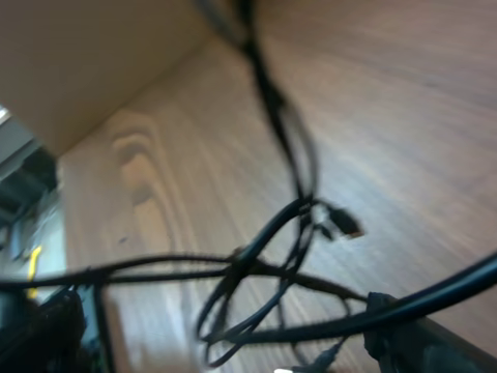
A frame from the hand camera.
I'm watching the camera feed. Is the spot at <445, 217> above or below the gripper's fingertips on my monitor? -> above
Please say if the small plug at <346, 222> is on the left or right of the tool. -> right
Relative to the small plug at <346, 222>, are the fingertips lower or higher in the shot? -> lower
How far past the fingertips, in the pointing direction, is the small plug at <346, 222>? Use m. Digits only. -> 0.232
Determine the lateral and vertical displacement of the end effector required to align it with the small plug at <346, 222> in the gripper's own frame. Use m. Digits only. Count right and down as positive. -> [0.121, 0.109]
